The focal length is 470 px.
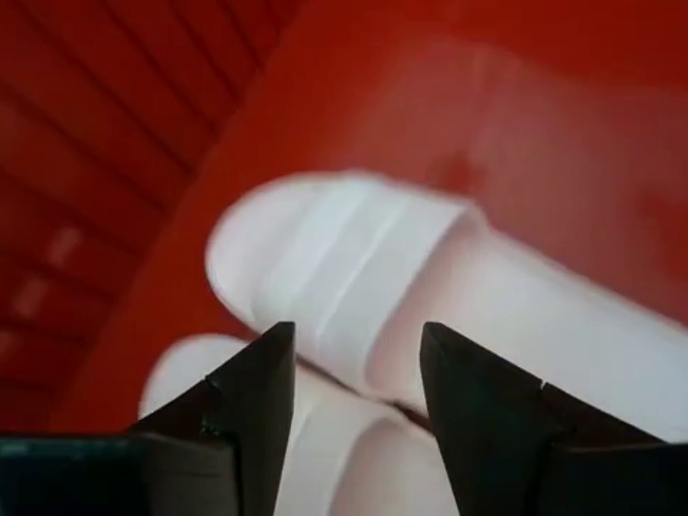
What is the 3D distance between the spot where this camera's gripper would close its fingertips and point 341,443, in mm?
75

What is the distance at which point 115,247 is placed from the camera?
277 millimetres

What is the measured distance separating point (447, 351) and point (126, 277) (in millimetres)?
258

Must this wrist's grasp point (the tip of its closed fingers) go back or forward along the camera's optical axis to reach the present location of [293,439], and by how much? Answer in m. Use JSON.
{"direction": "forward", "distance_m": 0.063}

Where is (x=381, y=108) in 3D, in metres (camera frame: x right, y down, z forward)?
(0.024, -0.096, 0.299)

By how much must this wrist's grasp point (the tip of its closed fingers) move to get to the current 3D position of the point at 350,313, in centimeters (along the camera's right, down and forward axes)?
(-0.1, 0.3, 8.1)

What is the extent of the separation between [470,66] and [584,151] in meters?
0.089

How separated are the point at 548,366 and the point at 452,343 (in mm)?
123

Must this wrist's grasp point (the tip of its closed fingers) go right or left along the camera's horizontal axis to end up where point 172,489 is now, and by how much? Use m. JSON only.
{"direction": "left", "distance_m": 0.018}

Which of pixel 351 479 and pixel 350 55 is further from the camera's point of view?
pixel 350 55

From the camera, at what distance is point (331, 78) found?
0.318 meters

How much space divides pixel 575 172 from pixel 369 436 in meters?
0.177

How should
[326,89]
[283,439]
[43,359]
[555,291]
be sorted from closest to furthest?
[283,439]
[555,291]
[43,359]
[326,89]

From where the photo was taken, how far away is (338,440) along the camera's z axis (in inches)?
6.64

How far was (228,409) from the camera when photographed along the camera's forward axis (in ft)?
0.205

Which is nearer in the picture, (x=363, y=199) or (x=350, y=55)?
(x=363, y=199)

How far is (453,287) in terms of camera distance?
20.4 centimetres

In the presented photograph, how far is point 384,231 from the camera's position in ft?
0.652

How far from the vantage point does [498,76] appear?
28.7 cm

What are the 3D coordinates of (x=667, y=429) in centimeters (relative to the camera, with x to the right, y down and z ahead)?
(11.9, 6.3, 17.6)

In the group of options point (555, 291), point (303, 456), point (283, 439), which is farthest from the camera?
point (555, 291)

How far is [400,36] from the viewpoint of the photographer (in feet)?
1.045

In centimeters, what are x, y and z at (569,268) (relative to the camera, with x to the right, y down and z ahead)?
(11.0, 0.5, 23.2)

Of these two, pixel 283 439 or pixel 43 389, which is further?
pixel 43 389

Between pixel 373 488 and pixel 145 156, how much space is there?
0.732 ft

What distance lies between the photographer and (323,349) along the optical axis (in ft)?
0.632

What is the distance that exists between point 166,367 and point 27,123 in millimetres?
135
